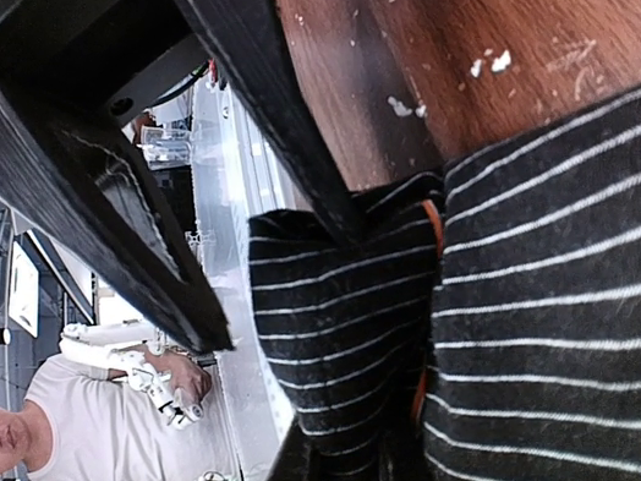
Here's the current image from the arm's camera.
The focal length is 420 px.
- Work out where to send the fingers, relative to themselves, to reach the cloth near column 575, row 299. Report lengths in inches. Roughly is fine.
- right by 1 inch; up by 2 inches; back by 1 inch
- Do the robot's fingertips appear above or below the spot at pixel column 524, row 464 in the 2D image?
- above
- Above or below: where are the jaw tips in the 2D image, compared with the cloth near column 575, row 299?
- below
